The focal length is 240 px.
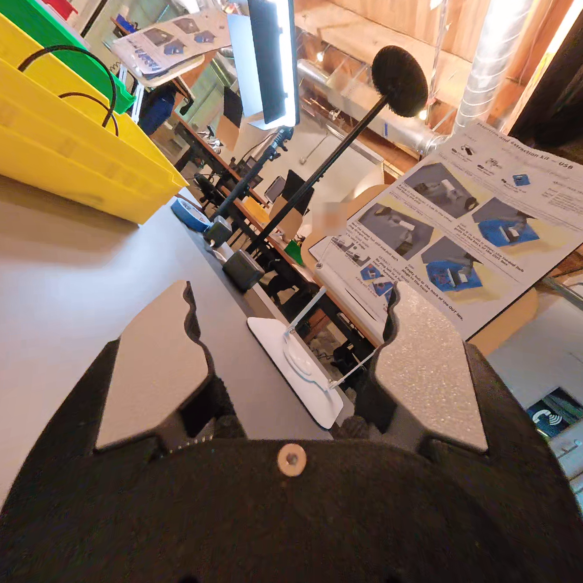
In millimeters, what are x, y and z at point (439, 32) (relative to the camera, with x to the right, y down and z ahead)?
(1241, -2175, 2050)

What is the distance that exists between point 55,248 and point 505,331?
557 millimetres

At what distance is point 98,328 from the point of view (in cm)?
20.5

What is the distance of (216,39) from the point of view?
0.860 m

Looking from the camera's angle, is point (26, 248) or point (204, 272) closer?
point (26, 248)

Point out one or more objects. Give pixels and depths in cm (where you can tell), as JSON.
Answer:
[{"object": "grey table", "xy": [63, 284], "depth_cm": 21.1}, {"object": "yellow bin", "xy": [79, 158], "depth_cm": 26.8}, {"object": "instruction sheet", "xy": [457, 227], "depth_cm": 41.9}, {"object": "light panel", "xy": [271, 63], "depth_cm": 61.0}, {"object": "green bin", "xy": [63, 41]}, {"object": "blue tape roll", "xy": [189, 214], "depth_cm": 57.3}]

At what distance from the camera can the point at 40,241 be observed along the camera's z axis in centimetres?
22.6

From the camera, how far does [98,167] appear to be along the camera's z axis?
287 mm

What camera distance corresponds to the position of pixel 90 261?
0.255 m

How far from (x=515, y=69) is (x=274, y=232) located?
2834 millimetres

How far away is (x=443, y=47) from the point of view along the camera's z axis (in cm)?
272.4

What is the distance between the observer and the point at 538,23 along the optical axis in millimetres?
1974

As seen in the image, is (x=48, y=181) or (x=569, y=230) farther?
(x=569, y=230)

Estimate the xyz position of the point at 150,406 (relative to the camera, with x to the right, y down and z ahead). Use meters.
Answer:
(-0.037, 0.030, 0.063)

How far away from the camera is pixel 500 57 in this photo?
165.7 centimetres

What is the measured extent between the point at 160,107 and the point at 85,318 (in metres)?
4.561

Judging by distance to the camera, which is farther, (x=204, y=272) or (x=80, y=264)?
(x=204, y=272)

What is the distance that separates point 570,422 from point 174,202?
207.52 inches
